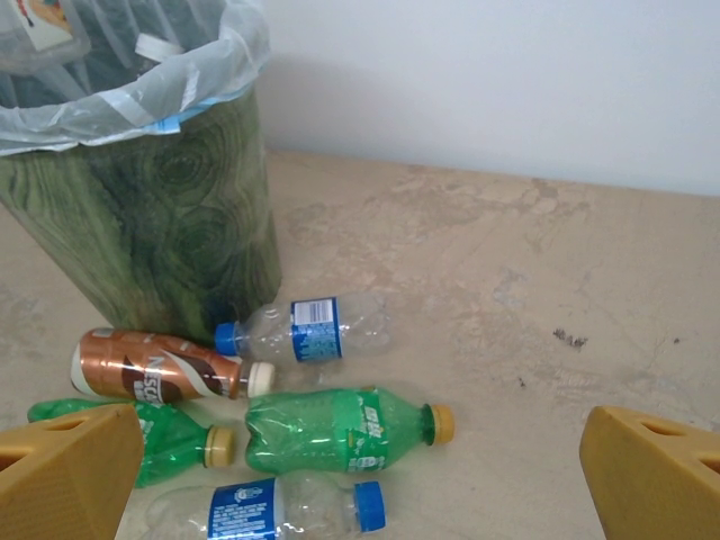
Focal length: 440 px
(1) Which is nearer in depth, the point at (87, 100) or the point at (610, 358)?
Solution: The point at (87, 100).
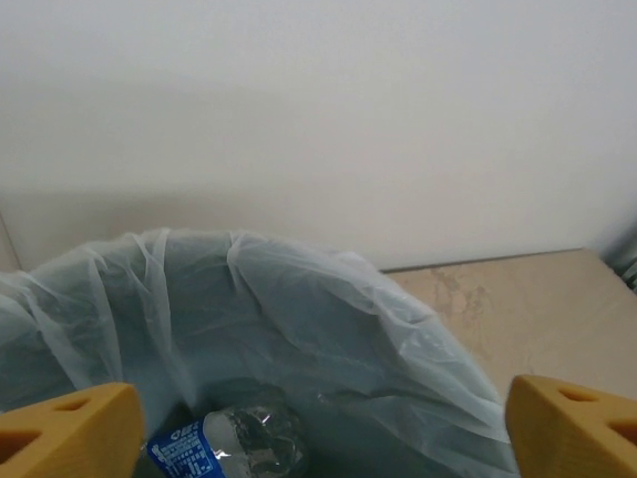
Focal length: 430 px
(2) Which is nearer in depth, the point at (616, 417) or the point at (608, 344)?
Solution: The point at (616, 417).
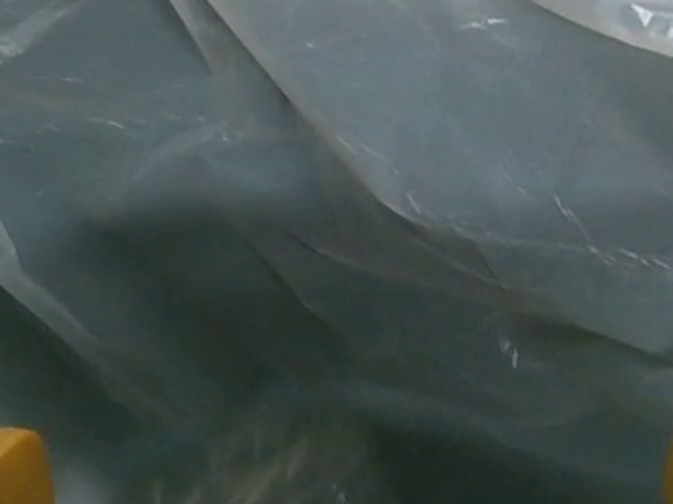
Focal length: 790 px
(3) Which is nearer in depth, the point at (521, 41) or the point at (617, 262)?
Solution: The point at (521, 41).
